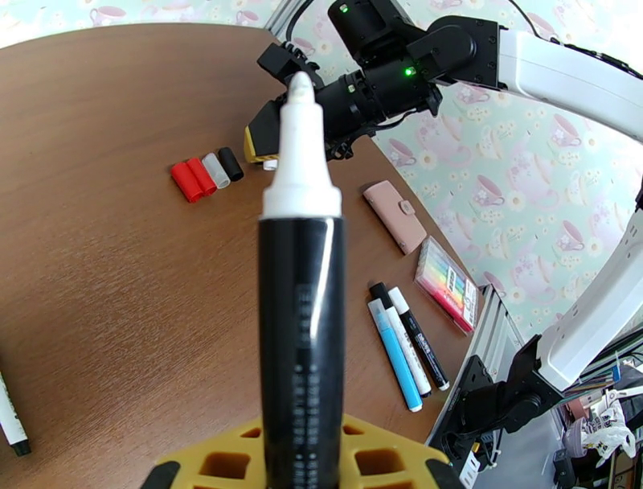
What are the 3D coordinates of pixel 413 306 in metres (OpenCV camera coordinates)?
(0.135, 0.065, 0.410)

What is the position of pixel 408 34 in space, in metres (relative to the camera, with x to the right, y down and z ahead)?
(0.086, -0.186, 0.229)

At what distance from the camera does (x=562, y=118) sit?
406 mm

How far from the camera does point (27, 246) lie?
0.189 metres

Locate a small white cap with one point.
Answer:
(269, 166)

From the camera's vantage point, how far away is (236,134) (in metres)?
0.377

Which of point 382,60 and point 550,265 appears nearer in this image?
point 382,60

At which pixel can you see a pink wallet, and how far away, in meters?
[393,212], 0.457 meters

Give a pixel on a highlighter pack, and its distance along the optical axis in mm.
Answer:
[446,281], 461 mm

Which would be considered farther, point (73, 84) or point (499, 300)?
point (499, 300)

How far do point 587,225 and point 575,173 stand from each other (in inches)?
3.84

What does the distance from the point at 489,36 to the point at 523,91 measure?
0.161 feet

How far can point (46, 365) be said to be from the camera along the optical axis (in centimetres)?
16.4

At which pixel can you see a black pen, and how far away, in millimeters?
(301, 322), 51 millimeters

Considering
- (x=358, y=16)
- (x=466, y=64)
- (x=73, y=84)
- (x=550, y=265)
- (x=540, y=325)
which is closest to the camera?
(x=466, y=64)

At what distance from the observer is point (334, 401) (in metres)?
0.054

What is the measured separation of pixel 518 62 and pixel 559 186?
0.395m

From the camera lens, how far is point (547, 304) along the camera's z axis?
0.531 meters

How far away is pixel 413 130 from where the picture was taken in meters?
0.589

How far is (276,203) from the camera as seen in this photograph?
5.5 cm

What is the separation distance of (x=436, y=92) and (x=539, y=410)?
33.6 cm
